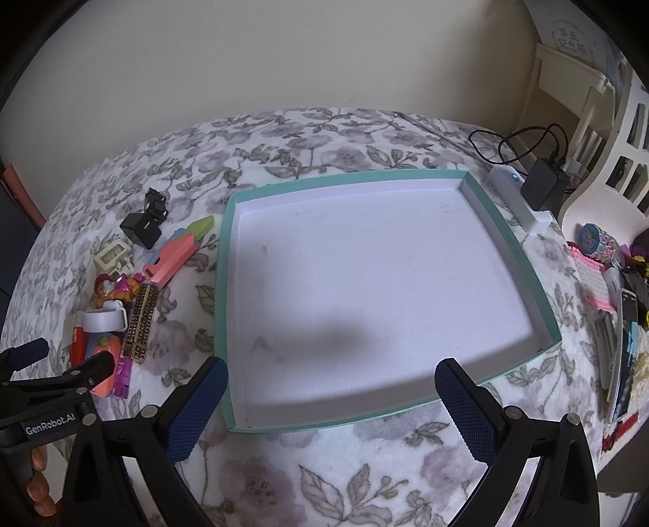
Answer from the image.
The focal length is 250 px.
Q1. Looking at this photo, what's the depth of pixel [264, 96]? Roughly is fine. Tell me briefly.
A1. 16 inches, roughly.

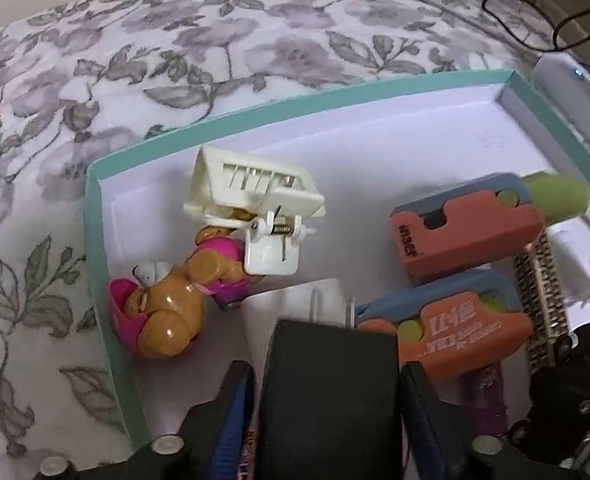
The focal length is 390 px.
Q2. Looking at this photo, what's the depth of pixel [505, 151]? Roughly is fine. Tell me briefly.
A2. 9 inches, roughly.

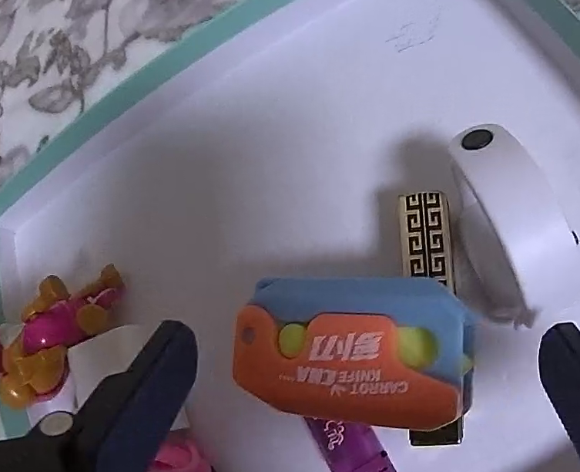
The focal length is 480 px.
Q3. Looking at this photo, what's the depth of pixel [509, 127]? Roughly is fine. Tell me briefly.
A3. 6 inches, roughly.

